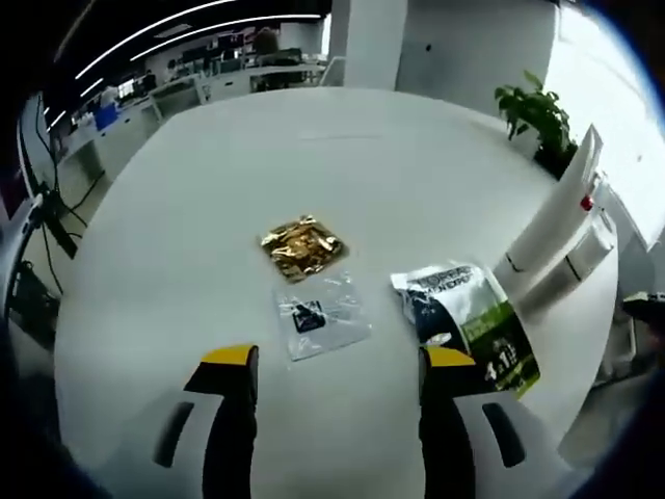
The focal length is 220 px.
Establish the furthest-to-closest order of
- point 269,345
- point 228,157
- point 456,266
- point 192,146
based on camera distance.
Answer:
1. point 192,146
2. point 228,157
3. point 456,266
4. point 269,345

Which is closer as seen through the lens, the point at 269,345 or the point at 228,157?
the point at 269,345

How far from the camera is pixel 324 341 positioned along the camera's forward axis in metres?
0.15

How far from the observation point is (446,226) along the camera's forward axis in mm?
239

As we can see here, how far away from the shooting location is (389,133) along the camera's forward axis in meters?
0.41

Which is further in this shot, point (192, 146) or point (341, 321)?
point (192, 146)

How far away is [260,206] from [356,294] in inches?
5.86

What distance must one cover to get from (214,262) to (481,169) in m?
0.48

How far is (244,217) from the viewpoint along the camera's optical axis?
227mm

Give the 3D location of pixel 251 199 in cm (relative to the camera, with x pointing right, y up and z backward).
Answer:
(-10.3, 6.1, -24.7)

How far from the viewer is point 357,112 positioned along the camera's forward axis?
19.62 inches

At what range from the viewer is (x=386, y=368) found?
140 millimetres

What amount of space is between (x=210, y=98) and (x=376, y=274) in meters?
2.28

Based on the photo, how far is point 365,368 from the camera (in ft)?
0.46

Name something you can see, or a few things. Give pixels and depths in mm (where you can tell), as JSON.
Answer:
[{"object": "potted plant", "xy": [535, 109]}, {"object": "gold sachet", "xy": [301, 247], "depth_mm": 204}, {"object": "clear sachet", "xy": [320, 315]}, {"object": "pouch", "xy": [473, 327], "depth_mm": 155}]

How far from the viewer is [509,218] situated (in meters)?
0.27

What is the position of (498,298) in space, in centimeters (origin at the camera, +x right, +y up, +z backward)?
(16.1, -4.9, -17.3)

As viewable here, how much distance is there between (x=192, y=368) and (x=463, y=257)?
0.899 feet
